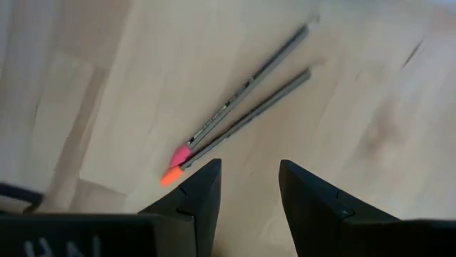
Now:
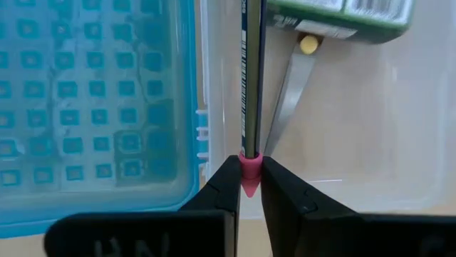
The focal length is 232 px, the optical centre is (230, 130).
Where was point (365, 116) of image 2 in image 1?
out of view
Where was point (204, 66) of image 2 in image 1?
out of view
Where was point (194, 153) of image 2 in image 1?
out of view
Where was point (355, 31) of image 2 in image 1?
out of view
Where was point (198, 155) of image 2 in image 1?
out of view
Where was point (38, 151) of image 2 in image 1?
out of view
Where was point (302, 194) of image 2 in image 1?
on the gripper
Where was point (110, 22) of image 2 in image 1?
out of view
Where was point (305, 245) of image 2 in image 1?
on the gripper
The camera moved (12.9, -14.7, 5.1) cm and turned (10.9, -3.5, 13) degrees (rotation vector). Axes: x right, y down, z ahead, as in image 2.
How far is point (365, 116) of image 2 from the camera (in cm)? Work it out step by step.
Match in image 1: out of view, so can't triangulate
Depth by eye ≈ 15.6 cm
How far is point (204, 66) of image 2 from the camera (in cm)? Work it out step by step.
Match in image 1: out of view, so can't triangulate
Depth by eye ≈ 14.9 cm
